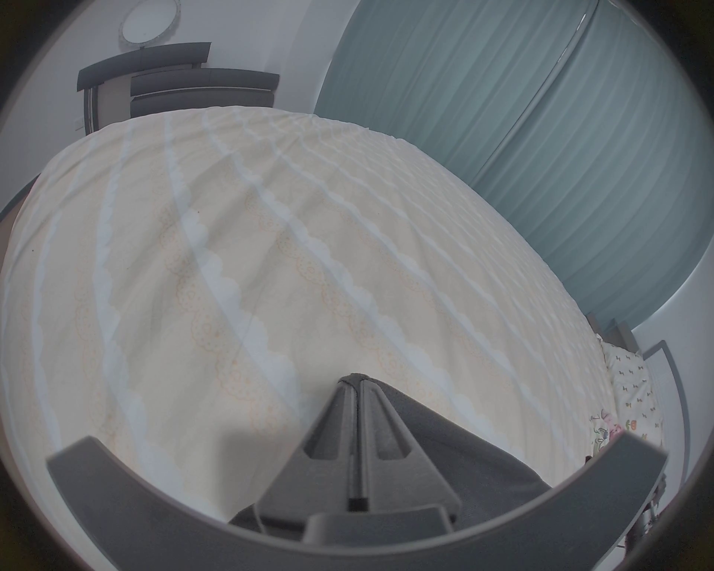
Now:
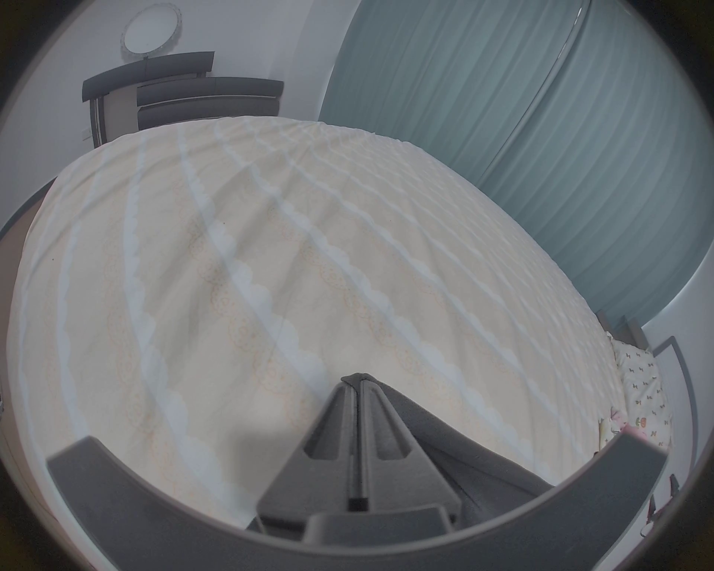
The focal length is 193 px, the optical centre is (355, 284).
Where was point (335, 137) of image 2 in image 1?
[327, 130]
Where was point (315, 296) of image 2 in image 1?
[289, 291]
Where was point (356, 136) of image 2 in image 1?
[348, 130]
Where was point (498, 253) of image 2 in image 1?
[490, 252]
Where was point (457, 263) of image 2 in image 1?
[448, 259]
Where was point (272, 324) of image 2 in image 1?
[239, 321]
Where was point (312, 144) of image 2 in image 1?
[302, 135]
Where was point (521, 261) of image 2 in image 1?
[513, 261]
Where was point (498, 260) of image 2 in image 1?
[490, 258]
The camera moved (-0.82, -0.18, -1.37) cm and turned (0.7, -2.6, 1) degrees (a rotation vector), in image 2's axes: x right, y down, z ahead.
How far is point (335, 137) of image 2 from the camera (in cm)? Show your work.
In image 1: (327, 130)
Lens distortion: too large to triangulate
Estimated depth: about 44.0 cm
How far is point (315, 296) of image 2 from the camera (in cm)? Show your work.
In image 1: (289, 291)
Lens distortion: small
Corrected for the turn = (289, 291) rotated by (-0.7, 2.6, -1) degrees = (299, 294)
Shift in x = 299 - 315 = -16 px
Pixels from centre = 299 - 355 = -56 px
Depth = (focal length * move right - pixels from centre * move ahead) / shift = (193 * (-0.82) - (-56) * (-1.37)) / (-16) = (-158.26 - 76.72) / (-16) = -234.98 / (-16) = 14.7 cm
